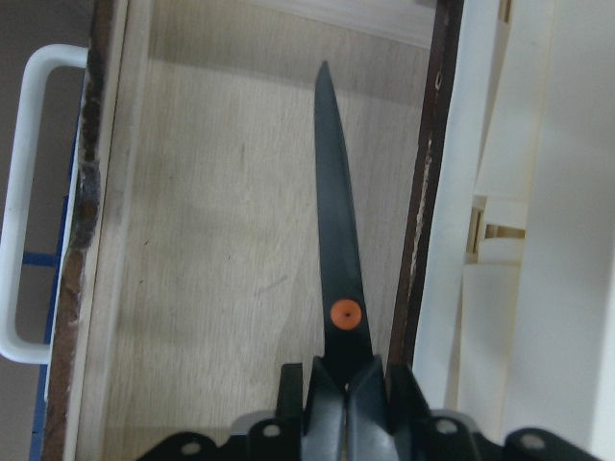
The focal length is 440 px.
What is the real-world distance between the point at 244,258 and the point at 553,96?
0.197m

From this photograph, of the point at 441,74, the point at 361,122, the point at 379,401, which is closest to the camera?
the point at 379,401

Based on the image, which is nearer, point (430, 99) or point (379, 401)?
point (379, 401)

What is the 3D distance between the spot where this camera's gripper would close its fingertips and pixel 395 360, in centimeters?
8.9

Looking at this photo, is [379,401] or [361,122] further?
[361,122]

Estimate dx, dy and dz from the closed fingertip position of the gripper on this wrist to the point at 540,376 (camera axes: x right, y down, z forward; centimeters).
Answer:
(7.9, -0.1, 1.5)

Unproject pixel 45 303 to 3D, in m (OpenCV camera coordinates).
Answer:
(-0.218, 0.061, 0.363)

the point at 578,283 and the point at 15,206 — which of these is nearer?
the point at 578,283

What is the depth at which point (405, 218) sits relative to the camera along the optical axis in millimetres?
333

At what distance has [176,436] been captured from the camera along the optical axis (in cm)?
10.6

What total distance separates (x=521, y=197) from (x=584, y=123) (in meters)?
0.039

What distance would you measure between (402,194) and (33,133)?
9.32 inches

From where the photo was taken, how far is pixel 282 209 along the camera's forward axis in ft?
0.994

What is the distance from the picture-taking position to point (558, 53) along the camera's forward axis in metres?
0.193

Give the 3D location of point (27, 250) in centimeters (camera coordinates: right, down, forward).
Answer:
(-23.0, 1.7, 35.8)

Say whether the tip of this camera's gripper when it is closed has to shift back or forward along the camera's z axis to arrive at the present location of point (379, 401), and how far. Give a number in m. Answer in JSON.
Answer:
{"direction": "back", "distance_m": 0.025}

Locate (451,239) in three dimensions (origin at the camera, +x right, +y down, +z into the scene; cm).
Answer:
(7.1, 0.5, 22.8)

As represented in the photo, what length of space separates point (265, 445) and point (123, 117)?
0.638 feet

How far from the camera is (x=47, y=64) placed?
233mm

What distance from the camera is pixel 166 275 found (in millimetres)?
282

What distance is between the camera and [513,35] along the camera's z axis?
21.5 centimetres

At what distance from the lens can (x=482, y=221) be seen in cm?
21.5

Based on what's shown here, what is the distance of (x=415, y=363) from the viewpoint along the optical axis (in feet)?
0.776

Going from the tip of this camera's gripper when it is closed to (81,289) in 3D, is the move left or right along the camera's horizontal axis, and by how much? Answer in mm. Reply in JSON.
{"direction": "left", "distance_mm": 121}

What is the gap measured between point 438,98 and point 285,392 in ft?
0.595

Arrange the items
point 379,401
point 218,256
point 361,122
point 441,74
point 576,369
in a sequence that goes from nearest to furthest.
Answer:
1. point 379,401
2. point 576,369
3. point 441,74
4. point 218,256
5. point 361,122

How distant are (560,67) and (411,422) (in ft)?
0.535
